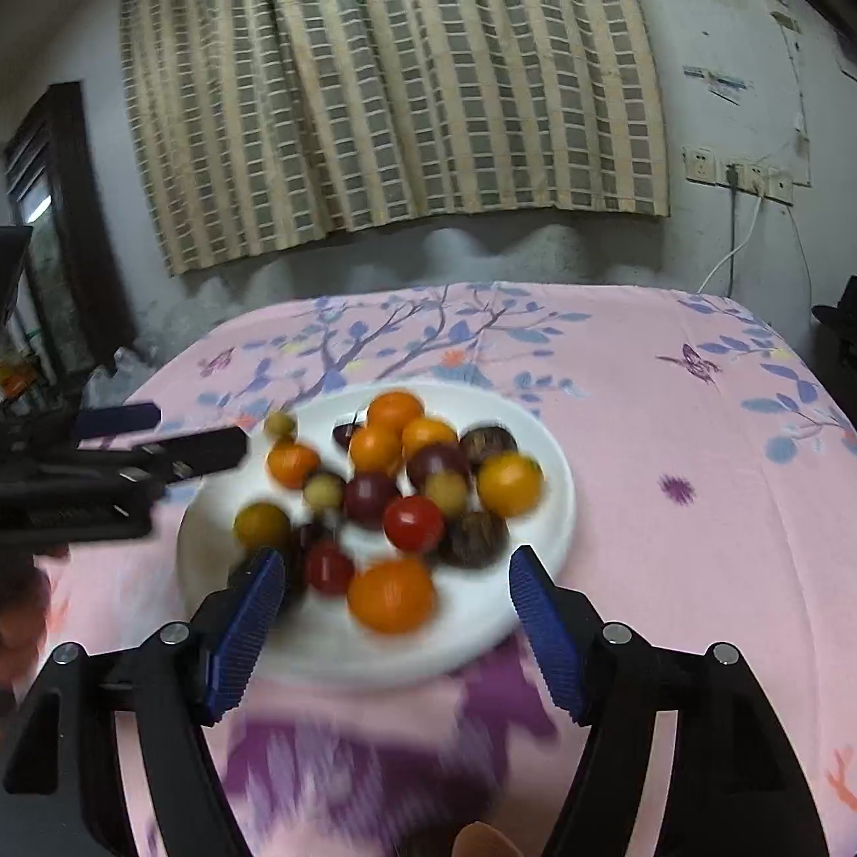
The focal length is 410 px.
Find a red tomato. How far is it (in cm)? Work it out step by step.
Pixel: (415, 522)
Edges: (383, 524), (444, 524)
Apparent span = 444 - 383 = 61 px
Actual span ≈ 3.1 cm
Depth = focal length * actual span / apparent span = 410 * 3.1 / 61 = 20.8 cm
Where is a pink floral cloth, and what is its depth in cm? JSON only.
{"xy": [738, 513], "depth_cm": 19.2}
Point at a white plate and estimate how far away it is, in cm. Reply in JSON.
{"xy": [316, 644], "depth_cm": 19.3}
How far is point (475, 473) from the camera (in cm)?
25.0
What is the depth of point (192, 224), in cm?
92.1
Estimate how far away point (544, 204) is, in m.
0.752
